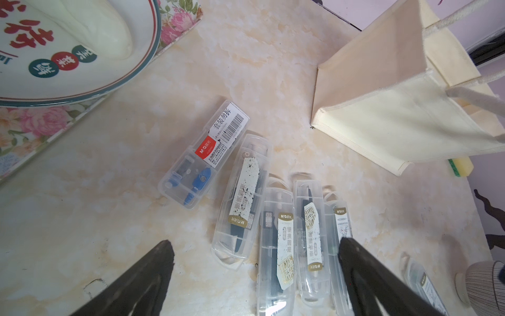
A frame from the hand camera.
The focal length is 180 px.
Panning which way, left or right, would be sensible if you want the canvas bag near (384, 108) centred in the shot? right
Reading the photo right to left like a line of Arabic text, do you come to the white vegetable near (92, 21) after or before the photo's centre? after
